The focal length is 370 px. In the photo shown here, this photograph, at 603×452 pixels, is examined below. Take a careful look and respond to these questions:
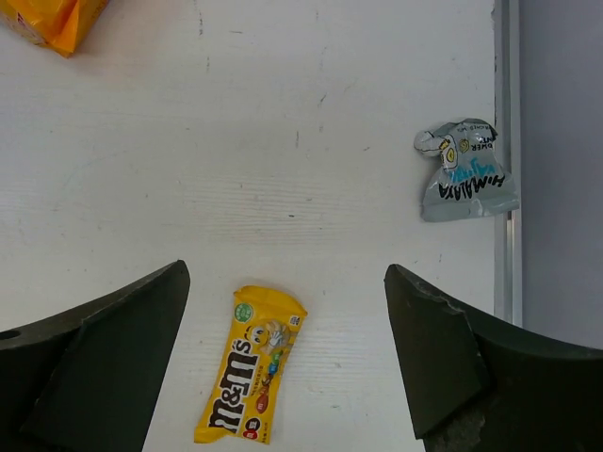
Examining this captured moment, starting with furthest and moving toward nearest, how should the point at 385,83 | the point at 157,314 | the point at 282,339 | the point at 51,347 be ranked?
the point at 385,83
the point at 282,339
the point at 157,314
the point at 51,347

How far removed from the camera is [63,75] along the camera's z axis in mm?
316

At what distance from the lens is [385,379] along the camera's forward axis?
0.332 meters

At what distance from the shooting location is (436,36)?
0.344 meters

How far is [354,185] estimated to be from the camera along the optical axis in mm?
334

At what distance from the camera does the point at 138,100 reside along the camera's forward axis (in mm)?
321

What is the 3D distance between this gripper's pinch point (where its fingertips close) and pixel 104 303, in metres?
0.069

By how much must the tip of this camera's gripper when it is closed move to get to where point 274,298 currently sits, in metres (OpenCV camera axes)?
(-0.017, 0.039, 0.162)

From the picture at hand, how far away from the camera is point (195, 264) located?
1.054 feet

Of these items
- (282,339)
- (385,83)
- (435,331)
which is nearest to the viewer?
(435,331)

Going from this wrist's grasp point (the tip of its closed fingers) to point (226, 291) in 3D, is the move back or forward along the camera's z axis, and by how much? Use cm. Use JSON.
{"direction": "forward", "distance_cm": 17.3}

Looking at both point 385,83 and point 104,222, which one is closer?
point 104,222

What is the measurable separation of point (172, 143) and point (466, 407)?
30.8 centimetres

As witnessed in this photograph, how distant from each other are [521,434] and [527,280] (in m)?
0.342

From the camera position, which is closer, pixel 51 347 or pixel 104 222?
pixel 51 347

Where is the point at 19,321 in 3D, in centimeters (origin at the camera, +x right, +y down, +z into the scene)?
(-23.9, 7.6, 30.8)

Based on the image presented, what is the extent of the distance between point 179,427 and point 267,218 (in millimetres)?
196

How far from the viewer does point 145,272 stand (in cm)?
31.8

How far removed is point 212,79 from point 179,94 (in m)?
0.032

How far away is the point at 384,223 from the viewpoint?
0.336 metres

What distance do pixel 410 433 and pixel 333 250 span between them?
0.182m

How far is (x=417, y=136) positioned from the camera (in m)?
0.339

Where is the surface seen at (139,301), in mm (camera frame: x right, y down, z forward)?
(-46, 20, 105)

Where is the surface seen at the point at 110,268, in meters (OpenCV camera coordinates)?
(-0.164, 0.032, 0.315)

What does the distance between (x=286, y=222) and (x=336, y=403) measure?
0.168 m

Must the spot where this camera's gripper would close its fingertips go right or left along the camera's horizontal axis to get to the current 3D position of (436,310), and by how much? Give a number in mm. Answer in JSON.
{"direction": "right", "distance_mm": 41}

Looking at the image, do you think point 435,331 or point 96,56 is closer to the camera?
point 435,331
